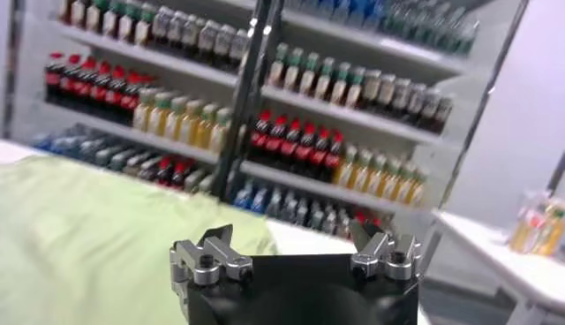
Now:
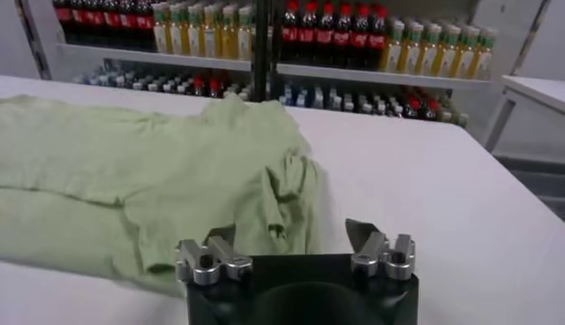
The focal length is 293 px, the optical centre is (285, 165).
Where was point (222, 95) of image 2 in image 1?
[184, 179]
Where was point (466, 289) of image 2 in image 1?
out of view
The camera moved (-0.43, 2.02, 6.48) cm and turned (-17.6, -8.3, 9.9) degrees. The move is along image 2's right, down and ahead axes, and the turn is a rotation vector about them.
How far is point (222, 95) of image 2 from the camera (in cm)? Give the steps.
Same point in image 1: (184, 179)
Lens distortion: small
Corrected for the turn = (184, 179) rotated by (17.6, 8.3, -9.9) degrees = (224, 102)
Shift in y = 102 − 95 = 7 px, too small to triangulate
Depth by eye ≈ 136.8 cm
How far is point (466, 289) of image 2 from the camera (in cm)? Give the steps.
Same point in image 1: out of view, so can't triangulate
Depth by eye ≈ 24.8 cm
